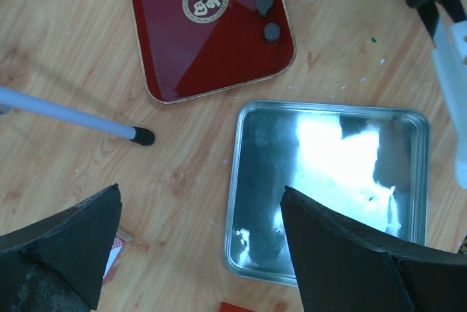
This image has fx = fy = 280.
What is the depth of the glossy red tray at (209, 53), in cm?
31.5
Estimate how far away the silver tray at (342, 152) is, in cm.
27.3
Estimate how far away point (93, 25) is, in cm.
36.2
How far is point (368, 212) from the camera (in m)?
0.28
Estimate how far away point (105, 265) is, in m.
0.12
